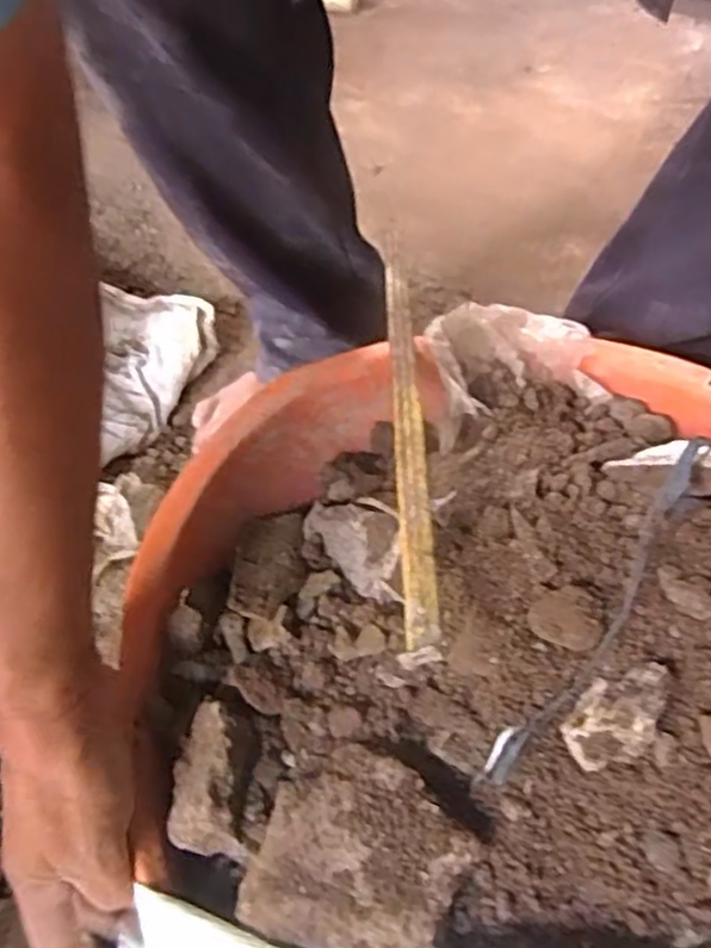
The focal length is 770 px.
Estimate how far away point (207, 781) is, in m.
0.354
